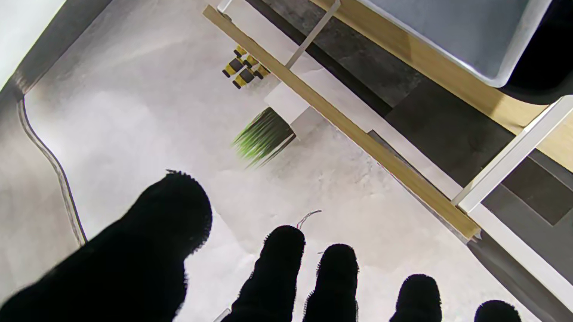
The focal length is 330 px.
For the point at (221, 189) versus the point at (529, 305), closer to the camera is the point at (529, 305).
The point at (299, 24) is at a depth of 674 mm.
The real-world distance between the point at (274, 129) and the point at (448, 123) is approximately 312 mm.
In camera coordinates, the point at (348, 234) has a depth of 546 mm.
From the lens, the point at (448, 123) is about 526 mm away.
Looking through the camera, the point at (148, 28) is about 896 mm away.
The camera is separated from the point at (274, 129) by 659 mm.
